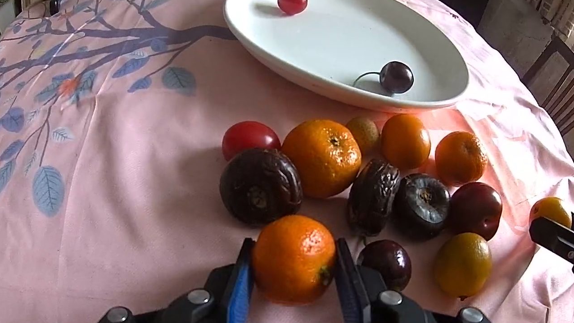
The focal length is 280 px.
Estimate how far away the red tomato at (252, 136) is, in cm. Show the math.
Physical size ~ 3.0 cm
Edges: (222, 144), (274, 132)
Apparent size = sqrt((274 - 222)**2 + (144 - 132)**2) = 53 px
Distance = focal length * physical size / apparent size = 280 * 3.0 / 53 = 15.8 cm
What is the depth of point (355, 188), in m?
0.135
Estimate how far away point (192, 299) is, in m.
0.072
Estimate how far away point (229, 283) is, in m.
0.083
